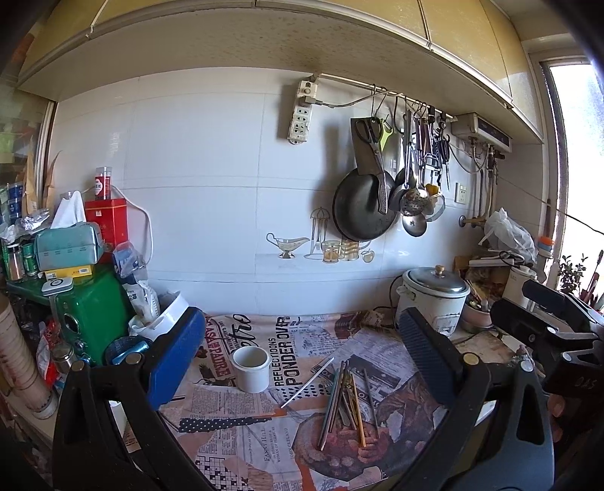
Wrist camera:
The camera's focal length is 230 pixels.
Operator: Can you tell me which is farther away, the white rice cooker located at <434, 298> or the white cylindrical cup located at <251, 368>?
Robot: The white rice cooker.
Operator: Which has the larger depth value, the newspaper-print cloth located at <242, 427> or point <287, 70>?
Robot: Point <287, 70>.
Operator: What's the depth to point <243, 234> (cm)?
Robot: 66.8 cm.
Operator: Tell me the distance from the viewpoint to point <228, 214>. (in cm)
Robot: 64.4 cm.
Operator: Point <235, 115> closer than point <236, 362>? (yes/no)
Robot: No.
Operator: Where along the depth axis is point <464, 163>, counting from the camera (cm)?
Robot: 77.9 cm.
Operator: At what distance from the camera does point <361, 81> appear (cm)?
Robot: 59.4 cm.
